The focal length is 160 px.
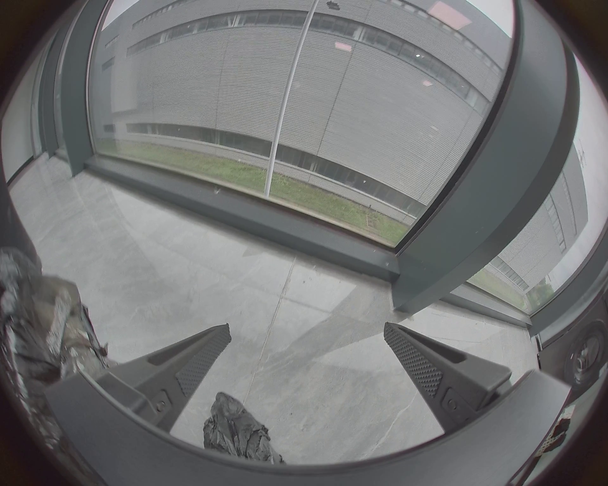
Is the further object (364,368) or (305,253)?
(305,253)

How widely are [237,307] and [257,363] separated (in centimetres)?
10.0

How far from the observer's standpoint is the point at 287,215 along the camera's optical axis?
412 mm

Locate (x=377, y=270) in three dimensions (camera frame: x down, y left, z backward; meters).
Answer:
(0.066, -0.185, -0.384)

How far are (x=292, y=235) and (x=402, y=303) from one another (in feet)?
0.988

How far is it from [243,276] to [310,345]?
0.179 meters

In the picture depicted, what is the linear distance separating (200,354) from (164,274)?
300 millimetres

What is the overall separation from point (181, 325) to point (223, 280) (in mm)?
111

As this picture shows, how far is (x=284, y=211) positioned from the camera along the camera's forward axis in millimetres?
420

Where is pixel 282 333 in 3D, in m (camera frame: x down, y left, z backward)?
(0.153, 0.036, -0.258)

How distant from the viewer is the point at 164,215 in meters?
0.349

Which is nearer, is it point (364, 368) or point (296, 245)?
point (364, 368)

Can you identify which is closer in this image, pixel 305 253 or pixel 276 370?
pixel 276 370

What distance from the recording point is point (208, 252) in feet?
1.054

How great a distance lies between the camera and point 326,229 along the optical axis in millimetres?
416

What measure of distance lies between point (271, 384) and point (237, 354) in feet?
0.229

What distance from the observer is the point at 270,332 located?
9.97 inches

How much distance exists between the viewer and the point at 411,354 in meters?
0.061

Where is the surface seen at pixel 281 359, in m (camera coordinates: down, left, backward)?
(0.184, 0.034, -0.228)

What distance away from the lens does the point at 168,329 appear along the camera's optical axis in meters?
0.200

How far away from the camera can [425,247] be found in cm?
32.2
